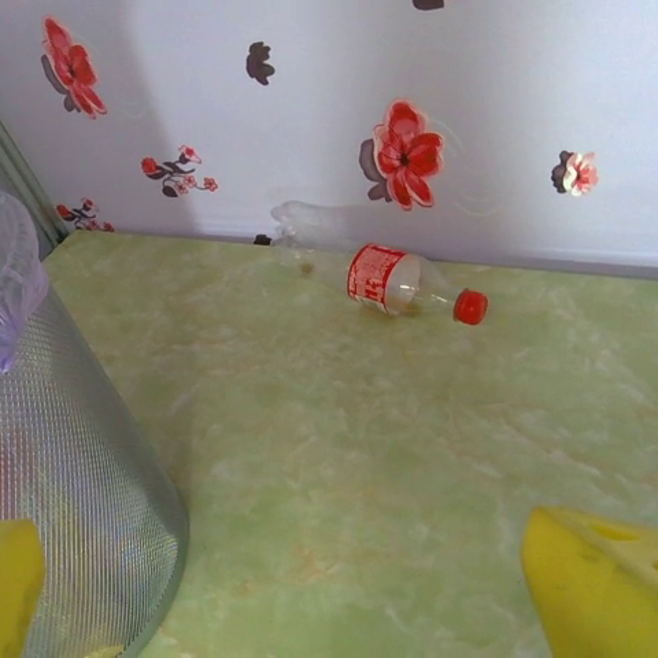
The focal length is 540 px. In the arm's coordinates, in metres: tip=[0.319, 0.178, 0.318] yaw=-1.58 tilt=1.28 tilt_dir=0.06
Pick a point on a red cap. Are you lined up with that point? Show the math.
Red cap: at (469, 309)
Going straight down, the gripper lands: below the picture
Error right in the picture ≈ 0.116 m
Error up in the picture ≈ 0.320 m
Picture right, in the arm's axes = (cos(yaw), sin(yaw)) = (cos(-1.58), sin(-1.58)) = (-0.009, -1.000)
Picture up, in the arm's axes = (-sin(yaw), cos(yaw)) = (1.000, -0.009)
Move = error right × picture right + error up × picture up = 0.116 × (-0.009, -1.000) + 0.320 × (1.000, -0.009) = (0.319, -0.119) m
Goal = tip + move = (0.319, 0.178) + (0.319, -0.119) = (0.638, 0.059) m
Distance to move = √(0.319² + (-0.119)²) = 0.340 m
Lined up (within 0.02 m)? 0.340 ≥ 0.02, so no
